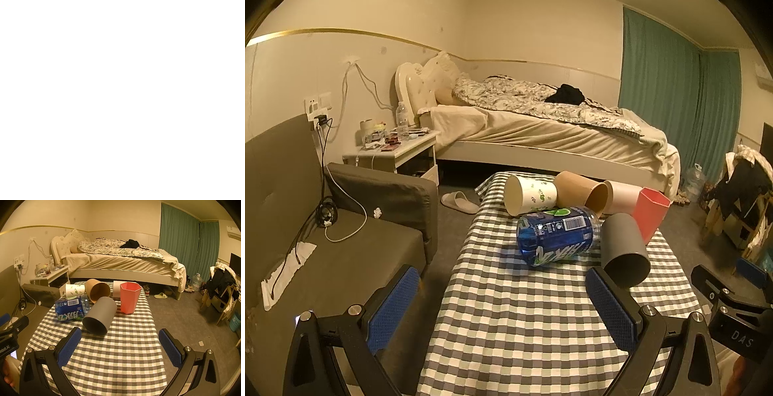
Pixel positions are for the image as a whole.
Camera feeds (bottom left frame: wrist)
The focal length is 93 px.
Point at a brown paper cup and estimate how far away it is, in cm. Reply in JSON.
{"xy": [98, 292], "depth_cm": 40.5}
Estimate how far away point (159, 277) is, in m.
1.21
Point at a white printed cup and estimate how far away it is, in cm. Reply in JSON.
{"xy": [74, 290], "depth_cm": 33.4}
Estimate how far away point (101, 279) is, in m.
1.28
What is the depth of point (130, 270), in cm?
119.0
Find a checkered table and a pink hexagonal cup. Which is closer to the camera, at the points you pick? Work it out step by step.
Checkered table: at (120, 351), depth: about 20.6 cm
Pink hexagonal cup: at (130, 298), depth: about 28.1 cm
Comparison: 20.6 < 28.1
Closer to the camera: checkered table
